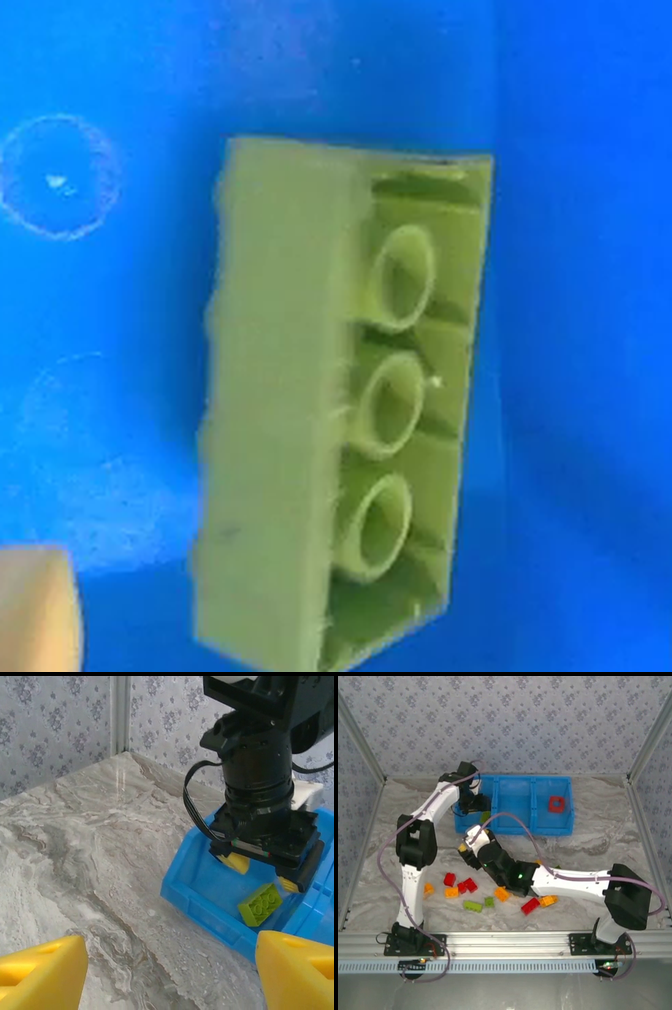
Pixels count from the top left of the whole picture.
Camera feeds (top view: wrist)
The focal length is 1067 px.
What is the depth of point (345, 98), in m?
0.152
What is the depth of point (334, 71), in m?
0.151
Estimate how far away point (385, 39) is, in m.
0.152
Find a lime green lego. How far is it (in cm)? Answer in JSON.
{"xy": [337, 421], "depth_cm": 12.3}
